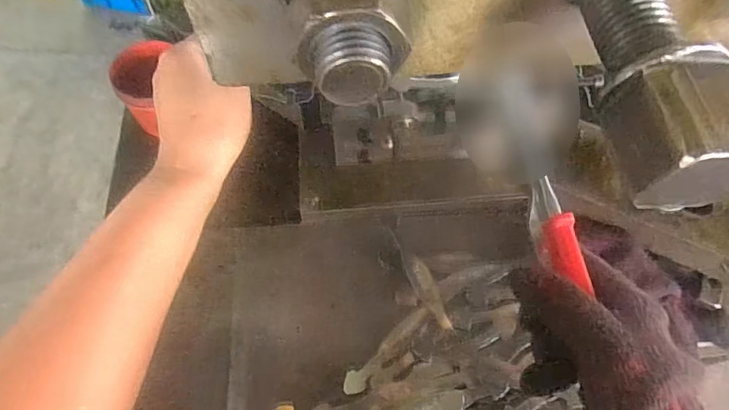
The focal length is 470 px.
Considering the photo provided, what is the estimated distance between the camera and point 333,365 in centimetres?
41.3

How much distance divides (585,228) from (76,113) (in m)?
1.567

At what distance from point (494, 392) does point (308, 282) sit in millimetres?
189

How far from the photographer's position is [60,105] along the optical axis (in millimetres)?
1478

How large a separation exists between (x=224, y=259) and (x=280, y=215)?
68mm

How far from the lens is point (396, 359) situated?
0.411 m

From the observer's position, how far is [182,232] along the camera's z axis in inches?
11.34

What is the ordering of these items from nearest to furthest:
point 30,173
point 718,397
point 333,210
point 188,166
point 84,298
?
point 84,298 < point 188,166 < point 333,210 < point 718,397 < point 30,173

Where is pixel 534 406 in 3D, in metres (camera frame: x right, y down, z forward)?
(0.141, 0.167, 0.391)

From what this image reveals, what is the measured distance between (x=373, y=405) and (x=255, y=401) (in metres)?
0.100

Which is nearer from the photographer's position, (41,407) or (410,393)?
(41,407)

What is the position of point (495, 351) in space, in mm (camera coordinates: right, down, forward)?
(114, 127, 411)

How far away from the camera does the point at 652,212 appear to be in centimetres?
41.7

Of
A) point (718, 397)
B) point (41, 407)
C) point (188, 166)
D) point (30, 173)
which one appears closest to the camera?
point (41, 407)

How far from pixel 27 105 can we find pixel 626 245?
1.716 meters

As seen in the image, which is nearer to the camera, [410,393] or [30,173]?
[410,393]

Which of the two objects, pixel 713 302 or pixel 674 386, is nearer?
pixel 674 386

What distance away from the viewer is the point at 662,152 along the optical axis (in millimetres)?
404

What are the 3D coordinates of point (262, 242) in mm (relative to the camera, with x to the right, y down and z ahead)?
(-101, 37, 463)

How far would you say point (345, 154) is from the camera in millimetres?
453

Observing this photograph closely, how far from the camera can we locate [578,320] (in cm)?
26.7

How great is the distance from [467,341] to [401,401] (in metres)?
0.077

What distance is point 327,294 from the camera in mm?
443
